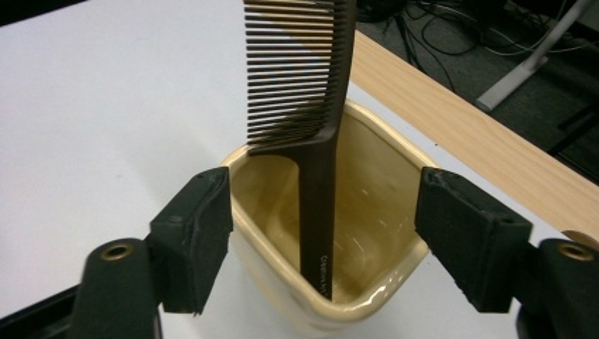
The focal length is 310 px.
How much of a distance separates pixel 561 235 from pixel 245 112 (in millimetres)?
278

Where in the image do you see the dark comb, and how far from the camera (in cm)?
[311,106], 11.0 cm

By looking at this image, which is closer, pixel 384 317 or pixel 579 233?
pixel 384 317

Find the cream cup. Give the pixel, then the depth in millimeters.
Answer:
(384, 297), 102 millimeters

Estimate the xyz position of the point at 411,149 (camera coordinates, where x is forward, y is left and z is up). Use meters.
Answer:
(0.136, -0.050, 0.009)

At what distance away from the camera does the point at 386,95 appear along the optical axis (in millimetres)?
334

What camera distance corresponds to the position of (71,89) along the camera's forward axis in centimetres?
29.1

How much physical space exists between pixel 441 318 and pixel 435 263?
1.43 inches

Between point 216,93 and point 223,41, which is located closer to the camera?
point 216,93

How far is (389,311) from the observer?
0.657 ft

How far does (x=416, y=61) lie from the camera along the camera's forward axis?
1344 mm

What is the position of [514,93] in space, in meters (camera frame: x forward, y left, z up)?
(1.258, -0.892, 0.310)

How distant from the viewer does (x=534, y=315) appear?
0.205 feet

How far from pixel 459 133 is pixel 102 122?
34.3cm

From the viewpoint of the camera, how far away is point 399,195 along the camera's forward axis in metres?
0.158

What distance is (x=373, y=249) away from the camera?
19.9 cm

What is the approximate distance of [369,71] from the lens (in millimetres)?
355

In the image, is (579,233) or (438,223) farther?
(579,233)
